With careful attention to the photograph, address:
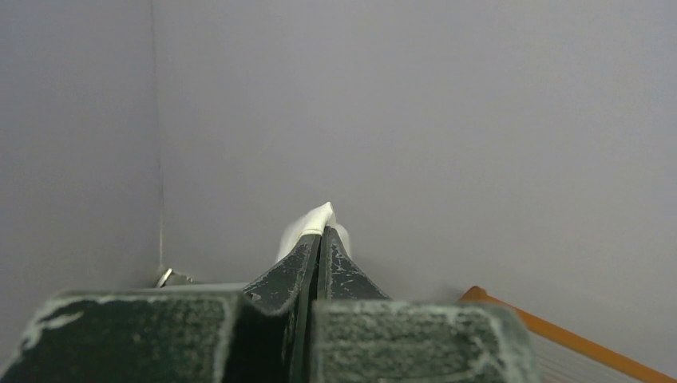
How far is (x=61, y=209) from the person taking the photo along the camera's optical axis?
33.8 centimetres

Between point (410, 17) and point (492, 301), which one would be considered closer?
point (410, 17)

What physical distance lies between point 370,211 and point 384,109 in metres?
0.148

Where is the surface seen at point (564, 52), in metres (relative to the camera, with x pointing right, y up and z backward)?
(0.215, 0.135, -0.324)

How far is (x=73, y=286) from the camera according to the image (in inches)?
15.81

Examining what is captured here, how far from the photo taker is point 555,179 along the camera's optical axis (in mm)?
398

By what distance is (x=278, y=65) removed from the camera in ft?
1.239

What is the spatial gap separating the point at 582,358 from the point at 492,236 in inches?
7.07

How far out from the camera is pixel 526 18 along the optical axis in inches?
12.34

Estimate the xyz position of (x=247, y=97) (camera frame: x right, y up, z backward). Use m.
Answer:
(-0.106, 0.113, -0.406)

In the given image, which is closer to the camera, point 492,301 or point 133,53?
point 133,53

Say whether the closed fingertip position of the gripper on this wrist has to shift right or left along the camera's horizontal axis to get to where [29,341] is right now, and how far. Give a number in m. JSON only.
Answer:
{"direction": "left", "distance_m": 0.022}

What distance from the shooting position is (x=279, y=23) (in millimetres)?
354

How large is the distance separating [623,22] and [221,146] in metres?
0.443

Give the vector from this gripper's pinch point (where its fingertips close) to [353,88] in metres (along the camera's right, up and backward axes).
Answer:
(0.023, 0.133, -0.230)

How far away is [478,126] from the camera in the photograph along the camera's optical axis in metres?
0.378

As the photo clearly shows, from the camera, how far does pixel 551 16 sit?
1.014 feet

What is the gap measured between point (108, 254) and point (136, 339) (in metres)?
0.516

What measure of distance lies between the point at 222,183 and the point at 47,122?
0.226 meters

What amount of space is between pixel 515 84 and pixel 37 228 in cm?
48.2

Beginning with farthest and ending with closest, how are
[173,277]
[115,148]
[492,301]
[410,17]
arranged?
[173,277] > [492,301] > [115,148] > [410,17]

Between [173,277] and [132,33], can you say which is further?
[173,277]

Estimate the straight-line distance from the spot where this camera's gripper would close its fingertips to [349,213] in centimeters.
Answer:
33.6

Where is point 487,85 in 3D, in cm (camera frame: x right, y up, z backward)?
(15.4, 11.1, -35.3)

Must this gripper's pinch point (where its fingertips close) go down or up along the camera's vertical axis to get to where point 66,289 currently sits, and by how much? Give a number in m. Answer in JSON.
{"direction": "down", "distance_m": 0.092}

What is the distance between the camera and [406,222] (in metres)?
0.476

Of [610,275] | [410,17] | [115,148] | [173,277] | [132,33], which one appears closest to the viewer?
[410,17]
